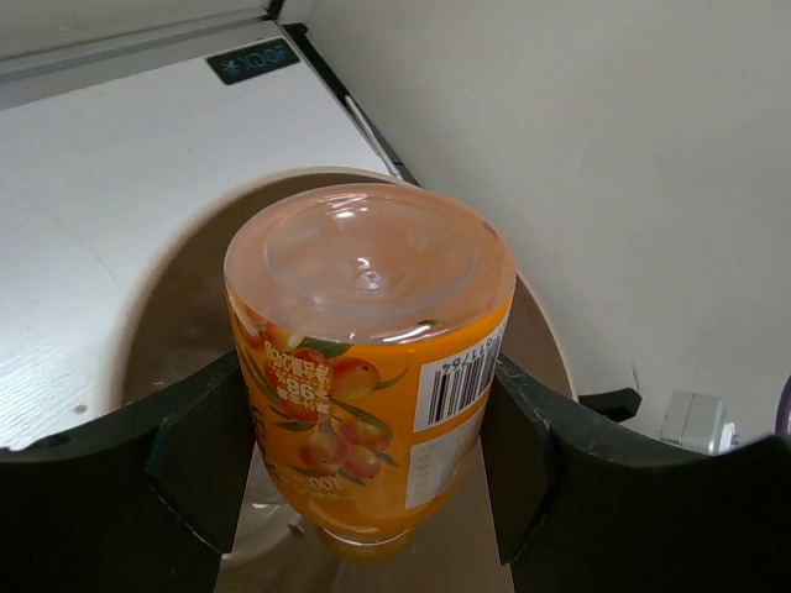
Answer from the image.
[request] Compute the real length of the orange bottle.
[reply] approx. 0.092 m
[request] In terms of depth, which comes first from the camera: the small dark label or the orange bottle?
[reply] the orange bottle
[request] How wide must the gripper open to fit around the orange bottle?
[reply] approx. 0.056 m
